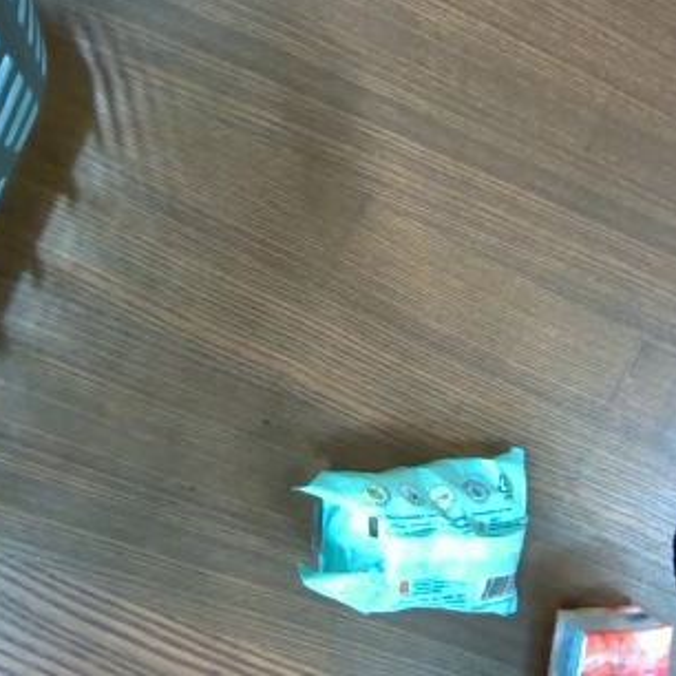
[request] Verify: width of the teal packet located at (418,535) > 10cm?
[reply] no
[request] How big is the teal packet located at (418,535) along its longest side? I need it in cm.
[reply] Tip to tip, the teal packet located at (418,535) measures about 10cm.
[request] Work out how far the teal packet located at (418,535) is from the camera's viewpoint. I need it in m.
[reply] In this image, the depth of the teal packet located at (418,535) is roughly 0.31m.
